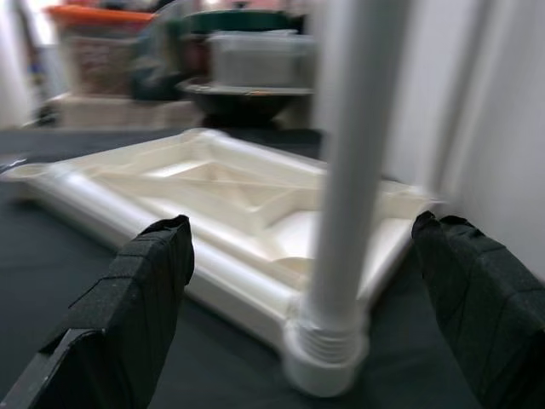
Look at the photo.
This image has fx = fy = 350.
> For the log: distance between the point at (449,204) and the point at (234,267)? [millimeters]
My estimate is 349 millimeters.
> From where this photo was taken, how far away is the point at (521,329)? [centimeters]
6.1 centimeters or so.
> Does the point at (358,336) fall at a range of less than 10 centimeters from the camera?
no
